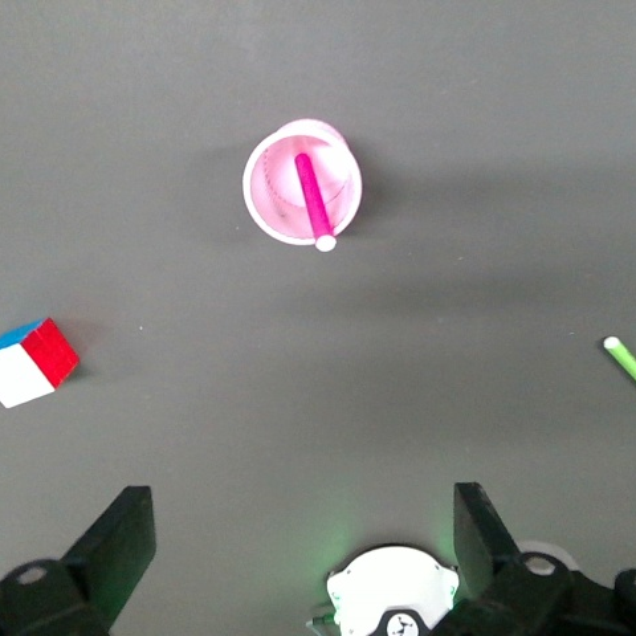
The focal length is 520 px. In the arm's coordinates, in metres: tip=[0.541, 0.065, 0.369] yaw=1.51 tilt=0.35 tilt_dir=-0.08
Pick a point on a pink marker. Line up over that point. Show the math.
Pink marker: pixel (323, 235)
Spot straight below the gripper: (327, 225)
Offset right in the picture: about 0.000 m
Offset up in the picture: about 0.022 m
Picture right, in the arm's axes = (cos(yaw), sin(yaw)) = (cos(1.51), sin(1.51)) = (0.061, 0.998)
Picture up, in the arm's axes = (-sin(yaw), cos(yaw)) = (-0.998, 0.061)
Move = offset right * picture right + offset up * picture up = 0.000 * (0.061, 0.998) + 0.022 * (-0.998, 0.061) = (-0.022, 0.001) m
Target = tip + move = (0.541, 0.065) + (-0.022, 0.001) = (0.519, 0.066) m
Distance to move = sqrt((-0.022)^2 + 0.001^2) = 0.022 m
Lined up before the move (within 0.02 m)? 0.022 >= 0.02, so no
